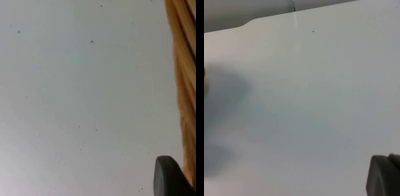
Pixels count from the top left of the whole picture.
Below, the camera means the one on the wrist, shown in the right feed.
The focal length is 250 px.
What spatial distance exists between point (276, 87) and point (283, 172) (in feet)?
0.657

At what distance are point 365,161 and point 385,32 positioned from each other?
14.61 inches

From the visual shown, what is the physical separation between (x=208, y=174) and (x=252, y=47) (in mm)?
352

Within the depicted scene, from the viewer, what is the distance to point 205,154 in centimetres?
43.4

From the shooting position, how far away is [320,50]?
2.013 ft

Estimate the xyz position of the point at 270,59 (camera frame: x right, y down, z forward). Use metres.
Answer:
(-0.078, -0.094, 0.607)

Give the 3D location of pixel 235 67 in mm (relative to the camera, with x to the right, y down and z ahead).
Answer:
(-160, -74, 598)

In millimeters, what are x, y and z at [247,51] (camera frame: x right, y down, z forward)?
(-139, -120, 639)

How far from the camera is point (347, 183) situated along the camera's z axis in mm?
378

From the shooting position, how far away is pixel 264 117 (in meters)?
0.482

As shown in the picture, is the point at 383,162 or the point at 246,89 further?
the point at 246,89

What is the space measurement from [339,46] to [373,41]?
0.082m

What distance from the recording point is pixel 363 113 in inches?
18.41

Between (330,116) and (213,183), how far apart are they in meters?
0.234

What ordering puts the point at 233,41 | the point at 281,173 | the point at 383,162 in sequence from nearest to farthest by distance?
the point at 383,162
the point at 281,173
the point at 233,41

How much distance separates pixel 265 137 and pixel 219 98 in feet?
0.506

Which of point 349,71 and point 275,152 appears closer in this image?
point 275,152

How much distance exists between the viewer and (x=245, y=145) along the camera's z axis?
0.440 metres

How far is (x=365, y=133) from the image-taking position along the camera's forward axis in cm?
43.6

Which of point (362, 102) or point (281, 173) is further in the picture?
point (362, 102)

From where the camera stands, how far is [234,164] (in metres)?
0.417

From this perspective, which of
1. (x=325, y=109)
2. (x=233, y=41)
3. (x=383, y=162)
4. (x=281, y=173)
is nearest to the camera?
(x=383, y=162)

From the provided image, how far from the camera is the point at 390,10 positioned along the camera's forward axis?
0.706 meters
